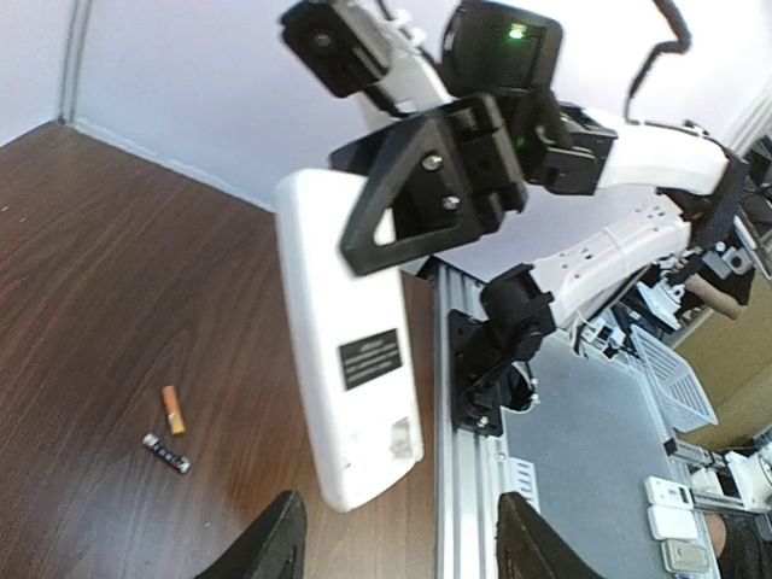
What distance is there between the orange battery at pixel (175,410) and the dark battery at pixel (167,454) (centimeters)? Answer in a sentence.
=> The distance separating the orange battery at pixel (175,410) and the dark battery at pixel (167,454) is roughly 3.9 centimeters.
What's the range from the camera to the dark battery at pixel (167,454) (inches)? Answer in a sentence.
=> The estimated depth of the dark battery at pixel (167,454) from the camera is 10.4 inches.
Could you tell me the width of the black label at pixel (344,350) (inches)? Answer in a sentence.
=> Edge to edge, the black label at pixel (344,350) spans 0.7 inches.
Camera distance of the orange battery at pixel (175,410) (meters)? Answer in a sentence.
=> From where the picture was taken, the orange battery at pixel (175,410) is about 0.292 meters away.
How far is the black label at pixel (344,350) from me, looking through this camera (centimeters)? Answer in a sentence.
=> The z-distance from the camera to the black label at pixel (344,350) is 14.4 centimeters.
